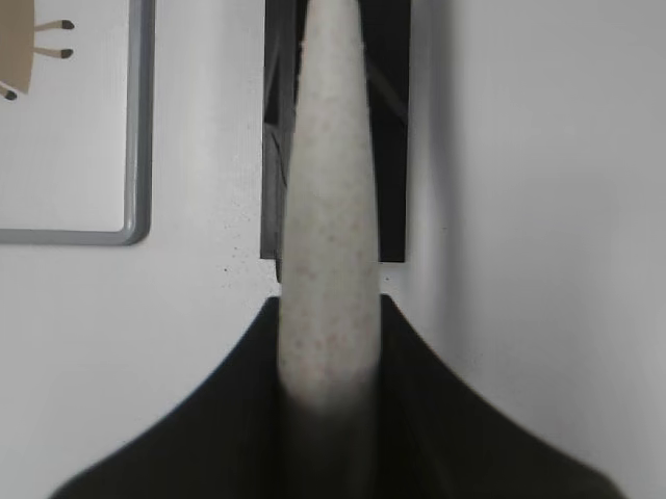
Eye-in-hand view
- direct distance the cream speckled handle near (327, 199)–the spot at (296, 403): 0.03 m
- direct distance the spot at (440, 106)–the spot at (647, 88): 0.10 m
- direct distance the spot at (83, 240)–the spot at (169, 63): 0.11 m
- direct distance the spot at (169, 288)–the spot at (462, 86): 0.19 m
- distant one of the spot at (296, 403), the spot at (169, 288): the spot at (169, 288)
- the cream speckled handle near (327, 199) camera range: 0.08 m
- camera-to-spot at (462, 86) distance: 0.27 m
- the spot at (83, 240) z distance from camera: 0.28 m
